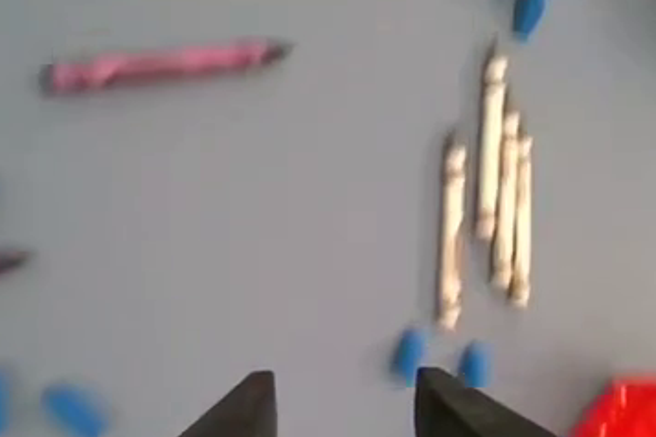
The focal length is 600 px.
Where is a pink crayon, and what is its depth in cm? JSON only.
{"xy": [70, 78], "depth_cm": 19.9}
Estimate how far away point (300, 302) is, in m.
0.251
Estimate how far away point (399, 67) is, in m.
0.256
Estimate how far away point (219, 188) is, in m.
0.230
